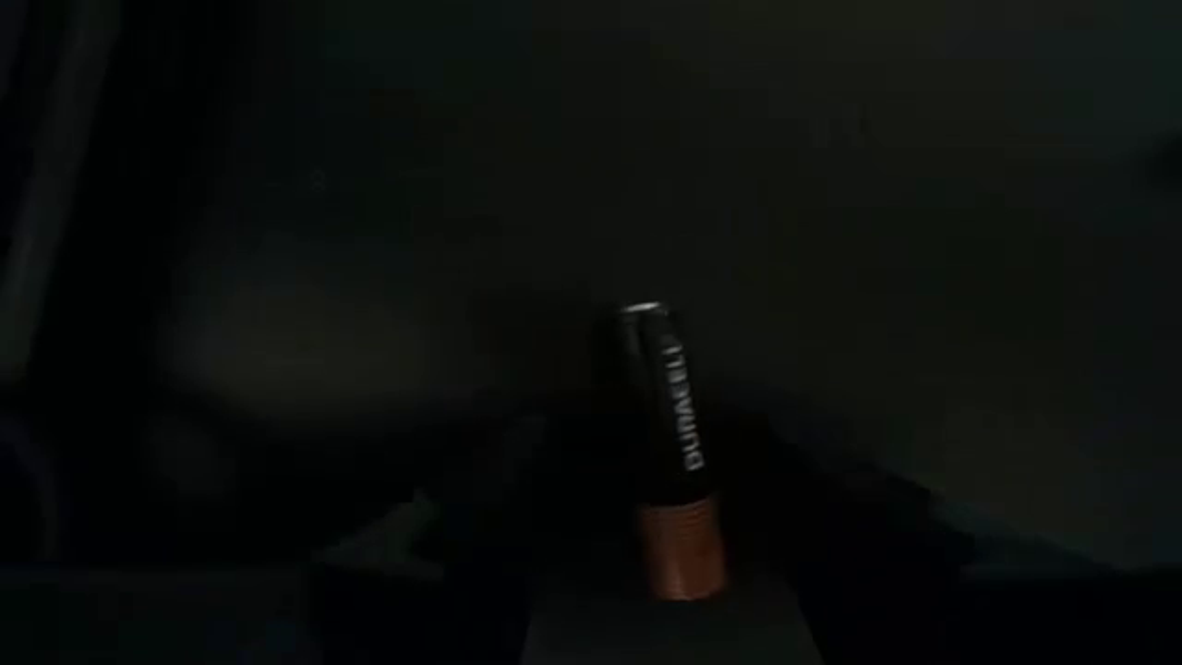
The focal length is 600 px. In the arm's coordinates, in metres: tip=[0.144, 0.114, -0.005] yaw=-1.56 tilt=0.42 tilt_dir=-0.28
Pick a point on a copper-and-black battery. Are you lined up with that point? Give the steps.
Copper-and-black battery: at (673, 460)
Going straight down, the gripper lands at: (650, 442)
Error right in the picture: about 0.004 m
Error up in the picture: about -0.003 m
Picture right, in the arm's axes = (cos(yaw), sin(yaw)) = (cos(-1.56), sin(-1.56)) = (0.011, -1.000)
Picture up, in the arm's axes = (-sin(yaw), cos(yaw)) = (1.000, 0.011)
Move = error right * picture right + error up * picture up = 0.004 * (0.011, -1.000) + (-0.003) * (1.000, 0.011) = (-0.003, -0.004) m
New position = tip + move = (0.144, 0.114) + (-0.003, -0.004) = (0.141, 0.110) m
Length of the move = sqrt((-0.003)^2 + (-0.004)^2) = 0.005 m
Lined up (within 0.02 m)? 0.005 < 0.02, so yes
